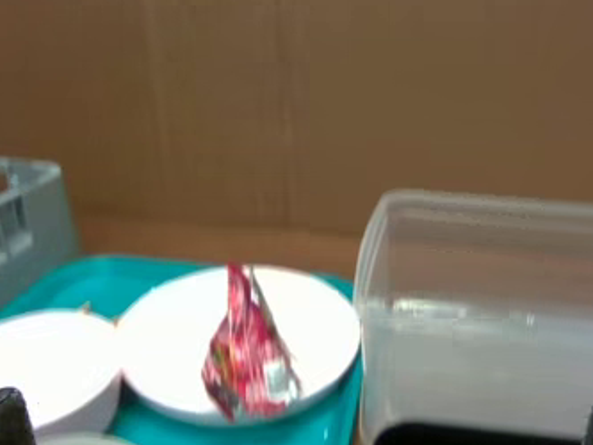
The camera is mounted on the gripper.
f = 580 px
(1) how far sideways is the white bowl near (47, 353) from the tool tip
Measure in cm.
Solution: Left by 18 cm
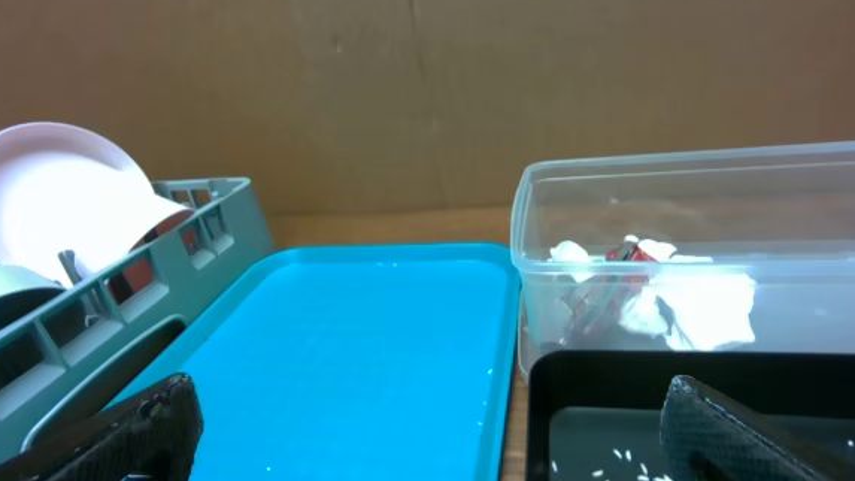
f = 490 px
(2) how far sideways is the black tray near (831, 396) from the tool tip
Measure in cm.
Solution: Right by 23 cm
